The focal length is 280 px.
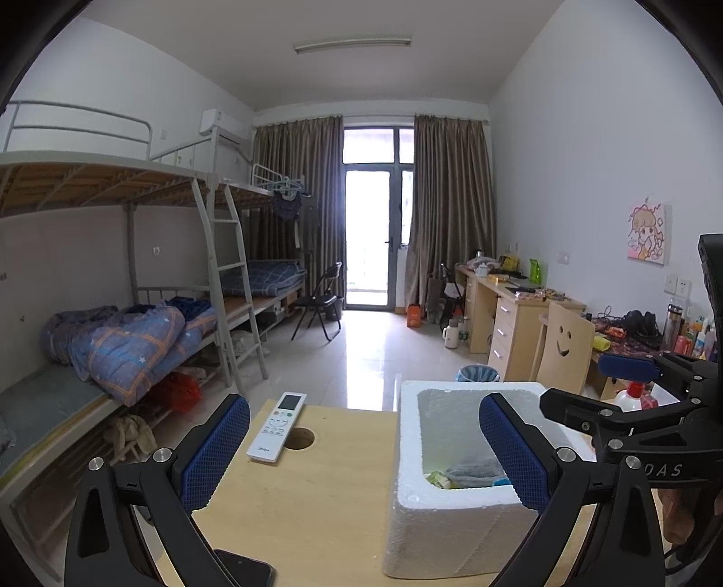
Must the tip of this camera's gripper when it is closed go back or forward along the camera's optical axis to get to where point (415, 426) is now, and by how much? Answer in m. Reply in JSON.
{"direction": "forward", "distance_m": 0.095}

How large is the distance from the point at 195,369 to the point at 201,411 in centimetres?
40.6

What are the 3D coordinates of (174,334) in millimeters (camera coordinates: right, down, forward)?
(-953, 99, 1170)

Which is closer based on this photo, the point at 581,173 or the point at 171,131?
the point at 581,173

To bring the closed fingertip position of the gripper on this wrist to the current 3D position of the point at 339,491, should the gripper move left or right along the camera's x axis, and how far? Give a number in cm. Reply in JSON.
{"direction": "left", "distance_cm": 3.2}

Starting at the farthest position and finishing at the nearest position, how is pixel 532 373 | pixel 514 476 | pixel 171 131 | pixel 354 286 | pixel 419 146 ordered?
pixel 354 286, pixel 419 146, pixel 171 131, pixel 532 373, pixel 514 476

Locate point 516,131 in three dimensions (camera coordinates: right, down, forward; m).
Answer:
(1.649, -1.974, 2.177)

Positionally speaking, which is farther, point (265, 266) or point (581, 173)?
point (265, 266)

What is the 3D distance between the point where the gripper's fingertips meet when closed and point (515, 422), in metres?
0.07

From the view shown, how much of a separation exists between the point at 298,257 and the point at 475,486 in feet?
11.75

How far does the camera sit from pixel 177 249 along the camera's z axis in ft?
7.66

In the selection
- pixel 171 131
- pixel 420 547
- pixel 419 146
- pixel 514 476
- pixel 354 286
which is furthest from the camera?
pixel 354 286

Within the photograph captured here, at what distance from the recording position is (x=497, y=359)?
69.38 inches

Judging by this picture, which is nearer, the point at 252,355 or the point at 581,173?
the point at 581,173

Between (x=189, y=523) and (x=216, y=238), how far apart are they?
3549mm

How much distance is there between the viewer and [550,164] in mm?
1677

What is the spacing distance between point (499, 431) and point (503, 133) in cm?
370.1

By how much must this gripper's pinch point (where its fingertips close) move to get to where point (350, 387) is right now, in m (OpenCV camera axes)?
(-0.094, 0.488, 1.822)

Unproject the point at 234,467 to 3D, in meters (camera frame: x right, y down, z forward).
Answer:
(-0.192, 0.228, 0.339)

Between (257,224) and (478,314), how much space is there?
3079mm

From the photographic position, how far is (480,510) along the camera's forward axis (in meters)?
0.14

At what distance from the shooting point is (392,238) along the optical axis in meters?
3.58

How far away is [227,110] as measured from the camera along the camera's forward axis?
254.7cm

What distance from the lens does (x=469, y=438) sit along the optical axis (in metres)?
0.30

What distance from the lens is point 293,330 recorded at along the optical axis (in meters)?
3.02

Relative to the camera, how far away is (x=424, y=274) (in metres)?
3.39

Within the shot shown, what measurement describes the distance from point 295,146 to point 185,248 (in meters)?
2.02
